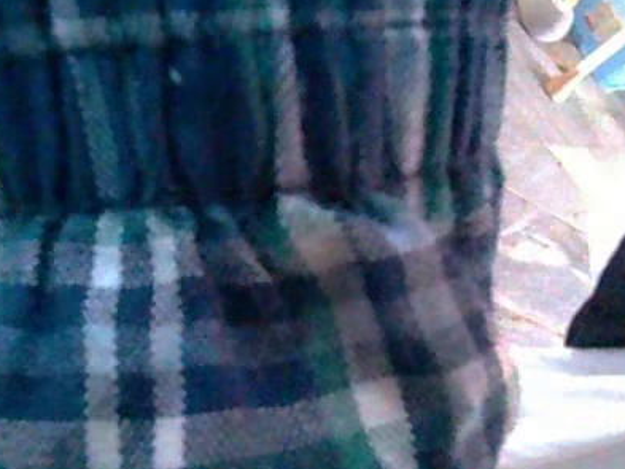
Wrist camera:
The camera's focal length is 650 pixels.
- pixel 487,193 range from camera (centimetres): 7.6
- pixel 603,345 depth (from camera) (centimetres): 38.8
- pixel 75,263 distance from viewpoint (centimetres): 6.0
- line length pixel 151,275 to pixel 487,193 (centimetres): 4.0
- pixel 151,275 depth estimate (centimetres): 6.0
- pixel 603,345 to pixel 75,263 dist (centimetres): 38.8
